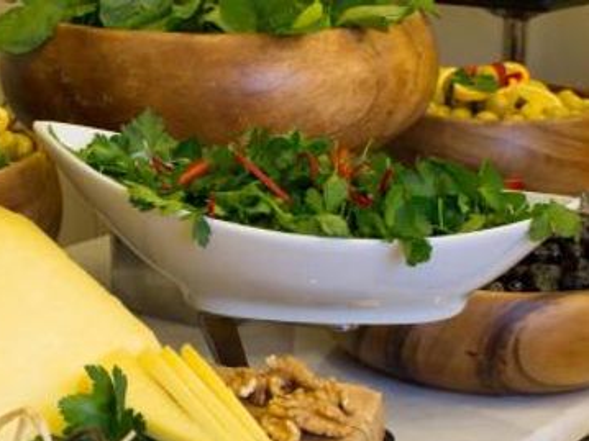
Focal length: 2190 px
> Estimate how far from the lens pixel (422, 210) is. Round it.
1.3 m
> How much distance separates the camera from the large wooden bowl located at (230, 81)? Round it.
1.4 m
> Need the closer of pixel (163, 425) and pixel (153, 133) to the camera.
pixel (163, 425)
